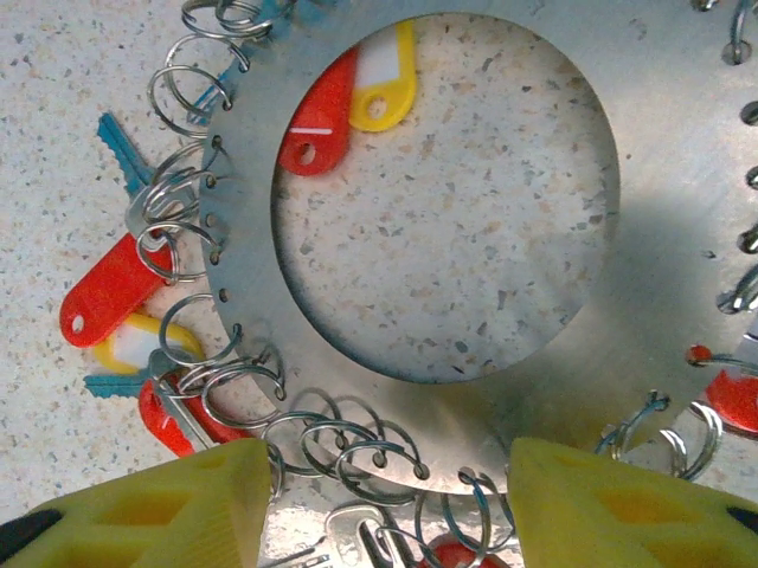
[request] Before approaching the red tag at (316, 139), how far must I move horizontally and vertically to be lined up (inches)?
[reply] left 0.7 and up 2.1
[request] Does the end effector need a leftward or rightward shift to align with the metal plate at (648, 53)?
[reply] right
[request] How far forward until the jaws are level with the yellow tag at (385, 73) (inches)? Number only.
[reply] 2.5
[request] the move, not forward, that aims the claw at the yellow tag at (385, 73) (inches)?
[reply] left 0.0 and up 2.7
[request] in gripper frame, up/down to the metal plate (inches)?
[reply] up 2.9
